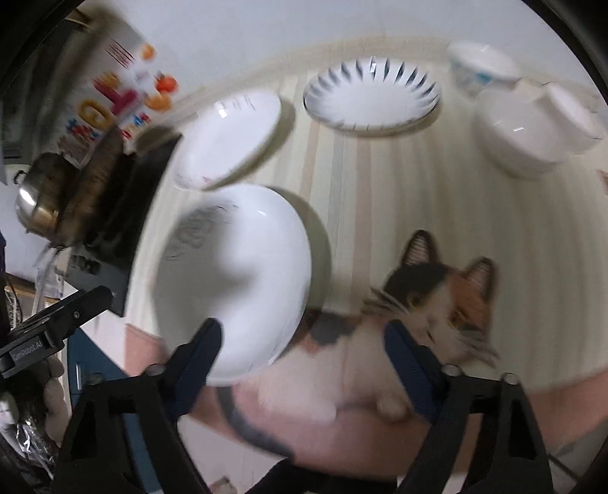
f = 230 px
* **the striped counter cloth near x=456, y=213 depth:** 0.178 meters.
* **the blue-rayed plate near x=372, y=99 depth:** 0.246 meters.
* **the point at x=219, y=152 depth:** 0.319 meters.
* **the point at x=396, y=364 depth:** 0.087 meters.
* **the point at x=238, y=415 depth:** 0.195 meters.
